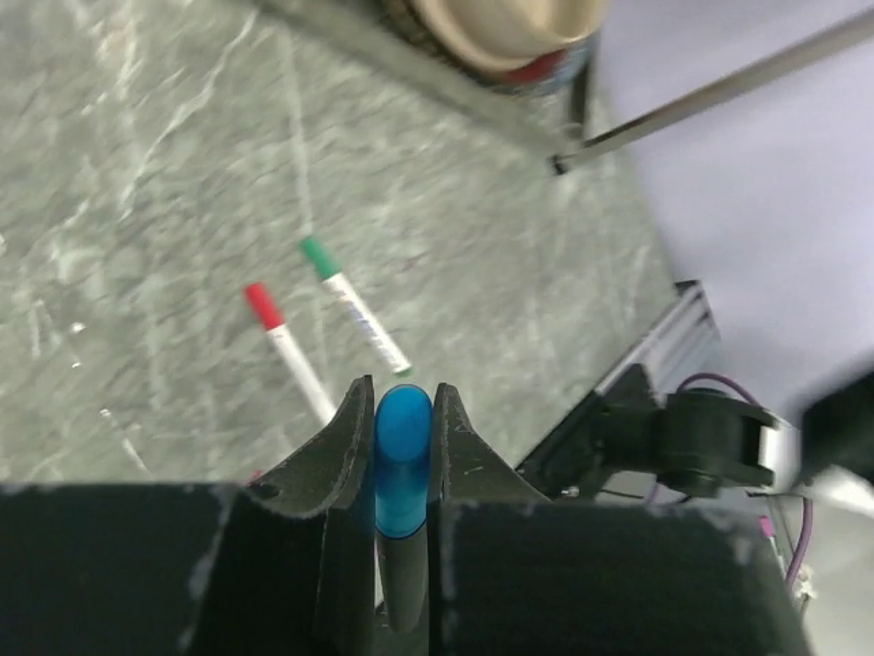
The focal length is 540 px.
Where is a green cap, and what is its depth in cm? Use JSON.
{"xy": [325, 267], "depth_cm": 36.6}
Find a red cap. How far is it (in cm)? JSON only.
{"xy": [265, 310], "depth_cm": 33.7}
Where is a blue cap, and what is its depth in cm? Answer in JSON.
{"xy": [402, 431], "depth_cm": 10.9}
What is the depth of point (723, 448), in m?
0.42
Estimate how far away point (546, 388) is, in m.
0.51
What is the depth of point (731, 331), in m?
0.71
